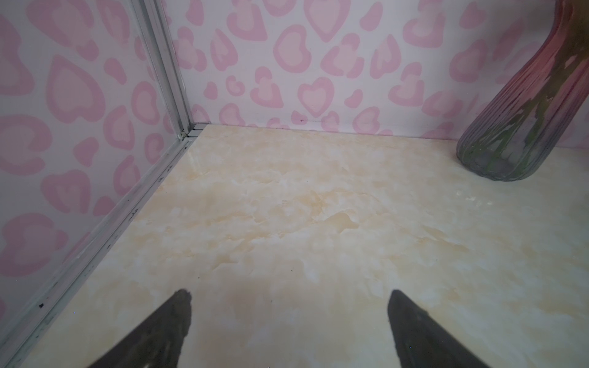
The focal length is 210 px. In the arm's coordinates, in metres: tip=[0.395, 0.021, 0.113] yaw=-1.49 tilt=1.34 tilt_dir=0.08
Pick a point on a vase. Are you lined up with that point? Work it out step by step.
Vase: at (510, 138)
Going straight down, the gripper lands at: (281, 363)
Gap right in the picture ≈ 0.329 m
Gap up in the picture ≈ 0.225 m
Picture right, in the arm's axes = (cos(yaw), sin(yaw)) = (cos(-1.49), sin(-1.49)) = (0.081, -0.997)
Picture up, in the arm's axes = (-sin(yaw), cos(yaw)) = (0.997, 0.081)
Move = gap right × picture right + gap up × picture up = 0.329 × (0.081, -0.997) + 0.225 × (0.997, 0.081) = (0.251, -0.310) m
Goal = tip + move = (0.395, 0.021) + (0.251, -0.310) = (0.646, -0.289) m
Length of the move = √(0.251² + (-0.310)²) = 0.399 m
Lined up (within 0.02 m)? 0.399 ≥ 0.02, so no
